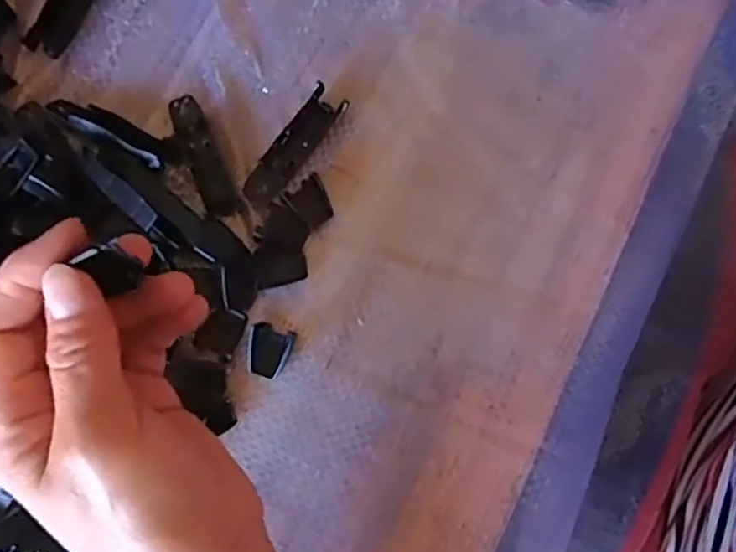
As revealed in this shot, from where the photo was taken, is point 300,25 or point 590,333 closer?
point 590,333

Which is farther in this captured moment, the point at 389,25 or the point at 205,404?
the point at 389,25

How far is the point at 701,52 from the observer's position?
33.8 cm

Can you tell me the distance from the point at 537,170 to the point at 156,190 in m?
0.180

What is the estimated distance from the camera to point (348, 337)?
11.95 inches

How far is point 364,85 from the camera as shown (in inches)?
13.02

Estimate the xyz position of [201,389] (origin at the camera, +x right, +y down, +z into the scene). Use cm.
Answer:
(-7.2, 4.9, 28.7)

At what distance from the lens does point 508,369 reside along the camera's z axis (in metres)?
0.300

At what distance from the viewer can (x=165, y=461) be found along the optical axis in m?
0.198

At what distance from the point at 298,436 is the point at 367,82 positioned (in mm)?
174

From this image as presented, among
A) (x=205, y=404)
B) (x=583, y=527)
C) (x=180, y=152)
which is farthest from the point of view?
(x=583, y=527)

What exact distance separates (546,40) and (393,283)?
0.149m

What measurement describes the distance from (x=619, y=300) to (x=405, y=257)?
10.2cm

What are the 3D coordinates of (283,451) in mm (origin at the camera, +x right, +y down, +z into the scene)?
(-37, 77, 291)

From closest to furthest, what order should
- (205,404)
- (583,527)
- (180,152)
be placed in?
(205,404) < (180,152) < (583,527)

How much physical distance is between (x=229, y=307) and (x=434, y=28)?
0.574 feet

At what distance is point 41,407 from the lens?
7.87 inches

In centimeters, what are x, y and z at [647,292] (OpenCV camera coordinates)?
(13.4, 0.8, 31.8)

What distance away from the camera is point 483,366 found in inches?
11.83

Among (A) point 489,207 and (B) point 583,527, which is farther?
(B) point 583,527

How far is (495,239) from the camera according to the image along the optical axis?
0.313 m

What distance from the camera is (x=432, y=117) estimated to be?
329mm

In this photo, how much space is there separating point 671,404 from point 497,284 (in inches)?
5.73
